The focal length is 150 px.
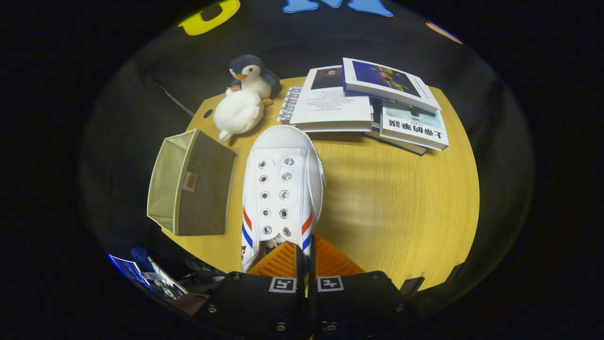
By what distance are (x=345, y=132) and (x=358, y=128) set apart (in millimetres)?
89

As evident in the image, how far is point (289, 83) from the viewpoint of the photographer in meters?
0.467

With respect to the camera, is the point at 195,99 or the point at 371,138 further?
the point at 195,99

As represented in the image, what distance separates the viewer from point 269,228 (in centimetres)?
12.3

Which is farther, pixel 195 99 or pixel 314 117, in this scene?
pixel 195 99

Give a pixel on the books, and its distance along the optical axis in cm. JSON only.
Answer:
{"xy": [364, 104], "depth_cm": 25.2}

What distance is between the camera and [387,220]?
0.270 metres

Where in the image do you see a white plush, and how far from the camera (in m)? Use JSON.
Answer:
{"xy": [238, 113], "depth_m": 0.354}

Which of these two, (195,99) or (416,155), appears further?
(195,99)

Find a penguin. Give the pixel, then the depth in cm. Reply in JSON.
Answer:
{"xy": [252, 75], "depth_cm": 33.1}

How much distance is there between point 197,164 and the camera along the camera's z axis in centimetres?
27.3

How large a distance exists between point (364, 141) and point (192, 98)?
3.257 feet

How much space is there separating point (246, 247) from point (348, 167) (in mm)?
271

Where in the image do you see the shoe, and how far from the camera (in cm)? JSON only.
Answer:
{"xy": [283, 189], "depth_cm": 13.0}

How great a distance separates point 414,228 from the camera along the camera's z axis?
245mm

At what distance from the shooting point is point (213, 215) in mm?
321

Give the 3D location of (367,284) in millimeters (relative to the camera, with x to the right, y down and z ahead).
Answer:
(32, 65, 56)

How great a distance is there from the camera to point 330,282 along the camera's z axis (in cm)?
6.3

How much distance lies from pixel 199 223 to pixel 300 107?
1.223ft

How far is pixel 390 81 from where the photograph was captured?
0.804 feet

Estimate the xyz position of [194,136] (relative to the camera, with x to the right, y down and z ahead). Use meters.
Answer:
(-0.237, -0.098, 0.257)
